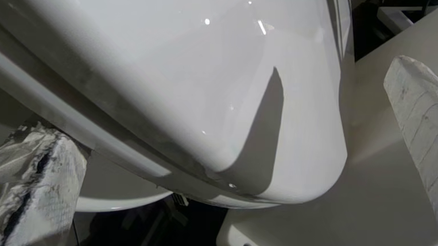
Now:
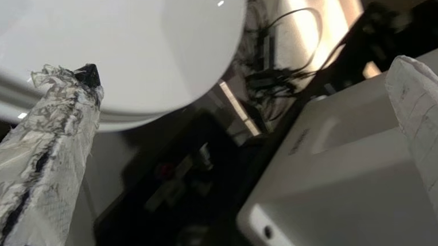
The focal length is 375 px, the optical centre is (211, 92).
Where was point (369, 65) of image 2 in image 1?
hidden
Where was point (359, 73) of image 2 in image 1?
hidden
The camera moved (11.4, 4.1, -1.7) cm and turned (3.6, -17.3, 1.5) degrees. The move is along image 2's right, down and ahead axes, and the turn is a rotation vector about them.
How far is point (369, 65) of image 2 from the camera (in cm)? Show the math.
In image 1: hidden, so can't triangulate
Estimated depth ≈ 54.5 cm
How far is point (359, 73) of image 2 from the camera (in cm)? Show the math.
In image 1: hidden, so can't triangulate
Estimated depth ≈ 53.0 cm
